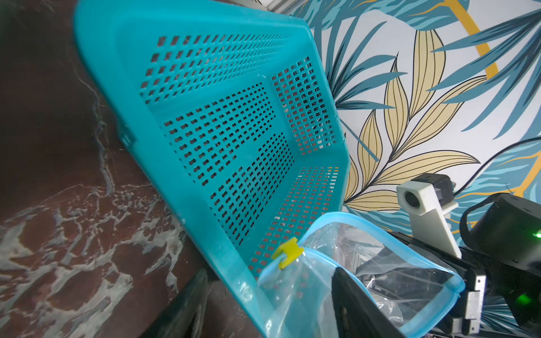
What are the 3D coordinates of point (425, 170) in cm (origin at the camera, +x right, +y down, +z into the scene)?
(40.0, 0.6, 48.6)

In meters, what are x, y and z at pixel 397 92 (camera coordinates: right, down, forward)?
(0.308, -0.170, 0.455)

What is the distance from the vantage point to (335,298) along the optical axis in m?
0.09

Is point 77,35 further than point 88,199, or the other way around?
point 88,199

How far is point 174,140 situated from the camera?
8.01 inches

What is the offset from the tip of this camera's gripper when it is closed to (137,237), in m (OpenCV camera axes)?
(-0.116, 0.007, 0.070)

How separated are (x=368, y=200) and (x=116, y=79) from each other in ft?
2.11

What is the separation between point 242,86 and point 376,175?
1.480 feet

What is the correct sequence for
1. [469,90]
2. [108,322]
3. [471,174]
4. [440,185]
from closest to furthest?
[108,322] < [440,185] < [469,90] < [471,174]

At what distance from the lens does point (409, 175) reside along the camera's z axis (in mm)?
508

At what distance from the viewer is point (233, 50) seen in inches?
7.90

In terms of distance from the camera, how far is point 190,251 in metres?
0.20

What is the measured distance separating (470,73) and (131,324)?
646 mm

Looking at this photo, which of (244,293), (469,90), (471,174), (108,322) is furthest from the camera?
(471,174)

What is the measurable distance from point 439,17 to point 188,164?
54.2cm

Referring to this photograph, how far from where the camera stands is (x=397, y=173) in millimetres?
522

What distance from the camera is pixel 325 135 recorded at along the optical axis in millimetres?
395

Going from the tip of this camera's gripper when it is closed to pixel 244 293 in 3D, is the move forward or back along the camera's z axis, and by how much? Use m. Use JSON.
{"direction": "forward", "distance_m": 0.020}

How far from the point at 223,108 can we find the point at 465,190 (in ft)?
1.94

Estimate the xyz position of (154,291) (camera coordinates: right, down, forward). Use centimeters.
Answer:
(-10.3, 10.3, 16.9)

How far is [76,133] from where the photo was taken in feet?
0.48

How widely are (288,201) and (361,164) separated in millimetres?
333

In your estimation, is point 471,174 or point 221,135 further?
point 471,174

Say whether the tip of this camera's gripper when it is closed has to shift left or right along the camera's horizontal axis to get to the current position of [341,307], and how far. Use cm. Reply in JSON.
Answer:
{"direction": "right", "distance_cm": 3.1}

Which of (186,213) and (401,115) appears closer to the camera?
(186,213)

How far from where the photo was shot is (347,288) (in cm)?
7.8

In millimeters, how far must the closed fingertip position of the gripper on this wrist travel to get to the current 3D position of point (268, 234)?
186
